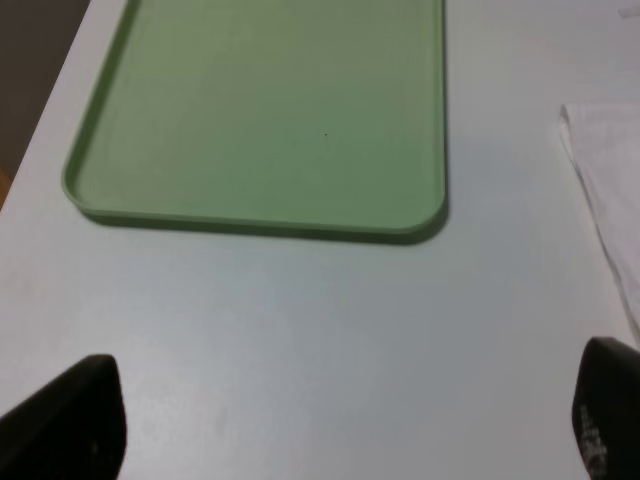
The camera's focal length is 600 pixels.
<question>So how far away from us is the point at column 442, row 380 in this picture? Report lengths in cm. Format: JSON</question>
<answer>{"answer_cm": 31.8}</answer>
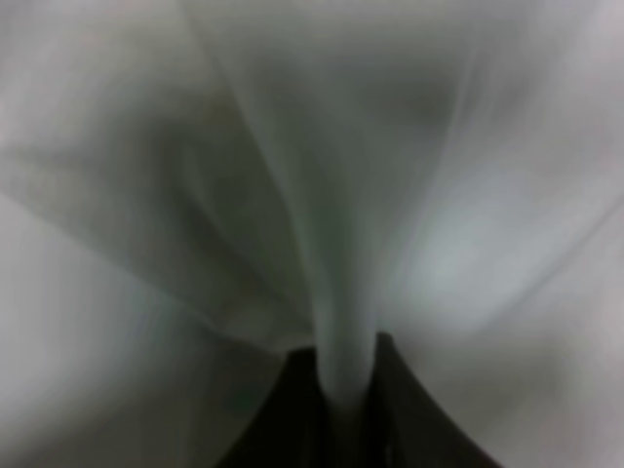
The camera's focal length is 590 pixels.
<question>So how far away from us is the point at column 247, row 440 in this picture? Report lengths in cm. Format: JSON</question>
<answer>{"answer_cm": 8.5}</answer>
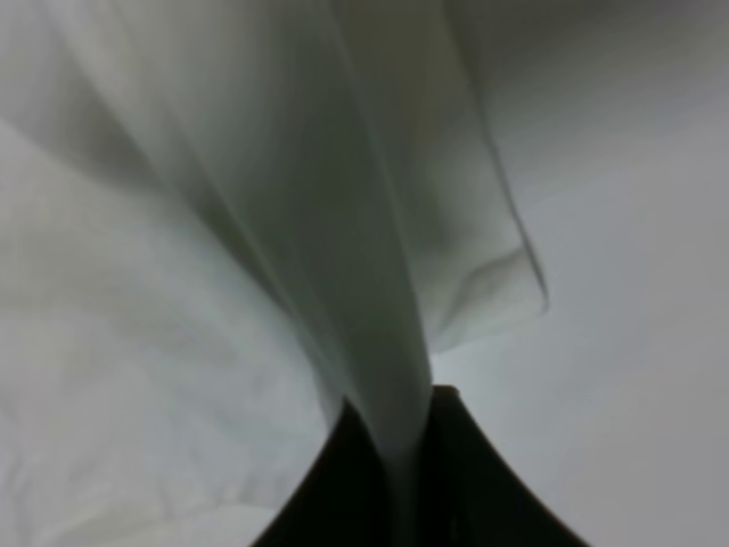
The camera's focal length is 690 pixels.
<question>So how far away from us is the point at column 684, row 374 in this picture? Report lengths in cm. Format: JSON</question>
<answer>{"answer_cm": 14.7}</answer>
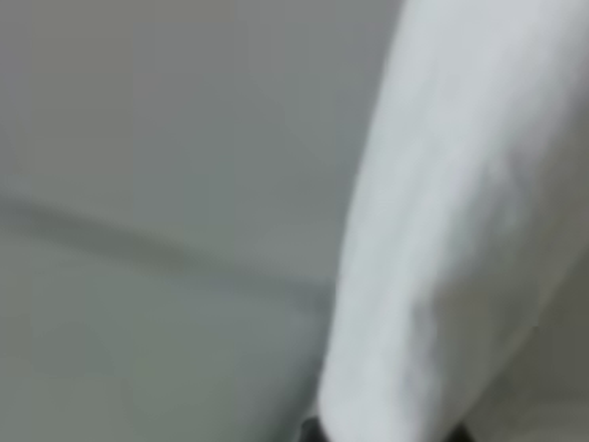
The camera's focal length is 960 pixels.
<question>So how far away from us is the point at column 18, row 379 in this picture? Report lengths in cm. Format: JSON</question>
<answer>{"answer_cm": 37.5}</answer>
